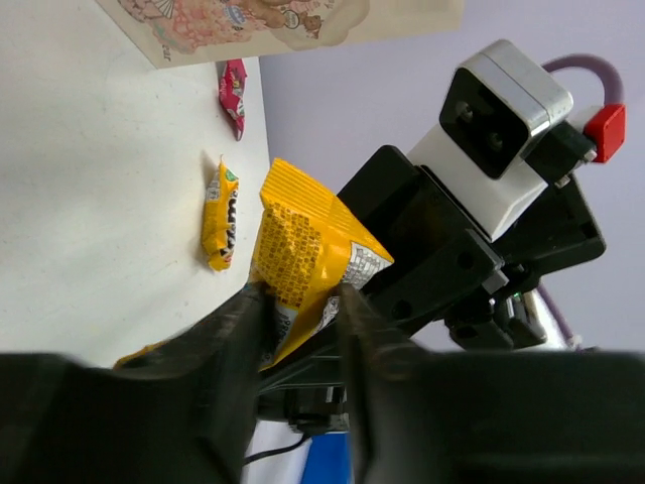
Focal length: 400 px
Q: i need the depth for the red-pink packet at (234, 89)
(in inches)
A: 20.1 inches
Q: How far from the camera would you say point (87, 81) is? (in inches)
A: 11.2 inches
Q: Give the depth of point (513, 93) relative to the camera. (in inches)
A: 5.8 inches
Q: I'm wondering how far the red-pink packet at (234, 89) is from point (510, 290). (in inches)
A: 16.2 inches
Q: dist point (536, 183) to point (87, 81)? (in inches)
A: 11.8 inches
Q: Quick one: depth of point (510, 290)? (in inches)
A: 10.4 inches
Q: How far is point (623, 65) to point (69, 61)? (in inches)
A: 29.5 inches
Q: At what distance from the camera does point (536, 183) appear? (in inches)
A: 6.7 inches
